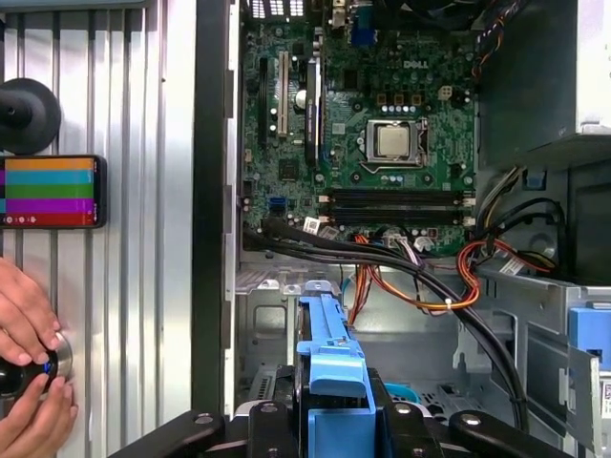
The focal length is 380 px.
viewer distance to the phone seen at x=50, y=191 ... 0.40 m
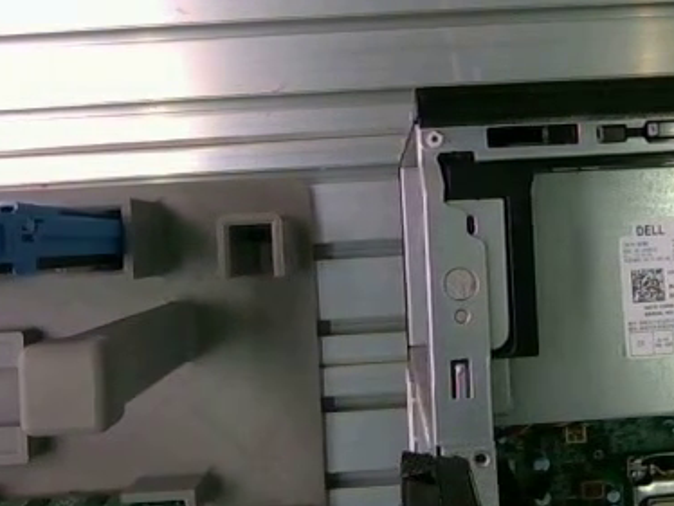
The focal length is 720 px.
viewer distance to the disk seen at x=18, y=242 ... 0.25 m
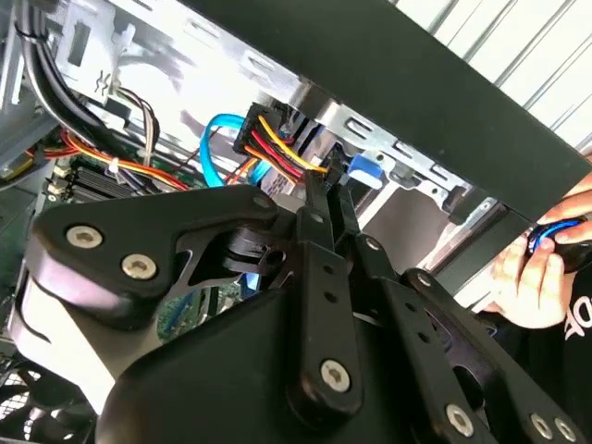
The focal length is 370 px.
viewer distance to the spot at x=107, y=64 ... 0.23 m
